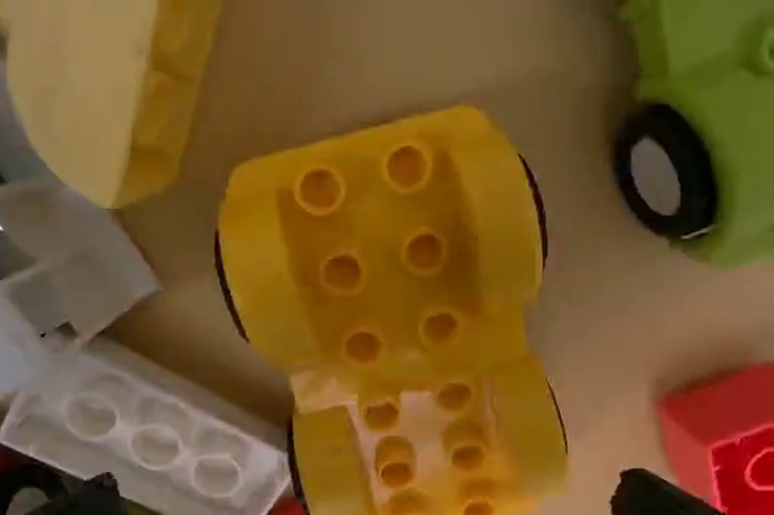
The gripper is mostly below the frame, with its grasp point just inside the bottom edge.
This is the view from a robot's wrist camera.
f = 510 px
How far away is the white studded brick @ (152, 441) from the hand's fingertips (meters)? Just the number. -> 0.058
